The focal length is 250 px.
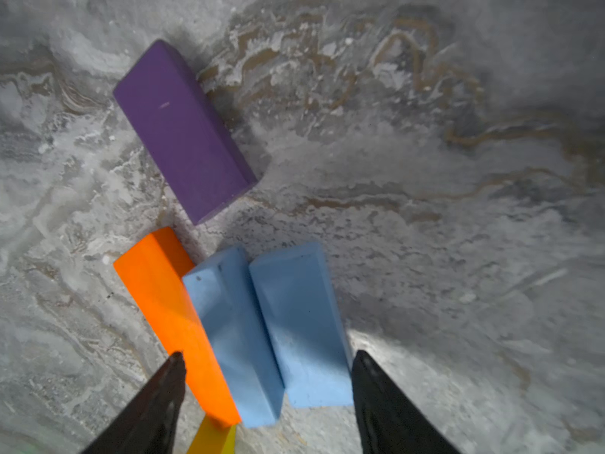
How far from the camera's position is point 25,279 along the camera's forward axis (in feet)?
0.422

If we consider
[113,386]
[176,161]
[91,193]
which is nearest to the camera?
[176,161]

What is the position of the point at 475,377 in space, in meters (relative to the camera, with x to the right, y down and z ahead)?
(0.067, 0.055, 0.111)

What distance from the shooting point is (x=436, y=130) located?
3.78 inches

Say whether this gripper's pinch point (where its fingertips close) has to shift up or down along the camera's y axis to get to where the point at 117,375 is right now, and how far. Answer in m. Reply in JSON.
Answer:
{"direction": "down", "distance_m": 0.029}

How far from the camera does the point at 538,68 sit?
0.296 feet

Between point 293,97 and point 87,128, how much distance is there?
0.322 ft

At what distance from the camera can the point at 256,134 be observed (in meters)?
0.102

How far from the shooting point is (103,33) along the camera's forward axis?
3.92 inches

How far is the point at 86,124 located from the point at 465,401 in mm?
201

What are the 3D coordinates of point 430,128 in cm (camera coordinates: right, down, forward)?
(4.5, -3.3, 9.6)

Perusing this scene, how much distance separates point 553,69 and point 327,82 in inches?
2.76

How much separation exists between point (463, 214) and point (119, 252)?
5.98 inches

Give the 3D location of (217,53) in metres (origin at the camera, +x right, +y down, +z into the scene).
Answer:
(-0.034, -0.065, 0.097)

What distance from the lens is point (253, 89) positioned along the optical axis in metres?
0.099

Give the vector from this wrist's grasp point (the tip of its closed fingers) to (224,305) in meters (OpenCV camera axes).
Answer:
(-0.017, -0.023, -0.006)

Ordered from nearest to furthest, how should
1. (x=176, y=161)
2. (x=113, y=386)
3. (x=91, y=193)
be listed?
(x=176, y=161), (x=91, y=193), (x=113, y=386)

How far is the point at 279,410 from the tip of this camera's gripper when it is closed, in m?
0.016

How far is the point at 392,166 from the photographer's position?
0.326 feet

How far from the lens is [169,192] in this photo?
110 millimetres

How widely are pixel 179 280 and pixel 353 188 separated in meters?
0.080

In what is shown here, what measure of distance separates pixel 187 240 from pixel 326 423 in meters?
0.104

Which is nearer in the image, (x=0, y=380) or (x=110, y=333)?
(x=110, y=333)

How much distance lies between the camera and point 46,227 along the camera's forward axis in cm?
12.0

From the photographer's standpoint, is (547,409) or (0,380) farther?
(0,380)

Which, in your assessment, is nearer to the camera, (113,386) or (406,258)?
(406,258)

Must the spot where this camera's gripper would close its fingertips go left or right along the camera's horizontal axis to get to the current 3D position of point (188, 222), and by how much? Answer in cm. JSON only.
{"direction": "left", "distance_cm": 4.2}
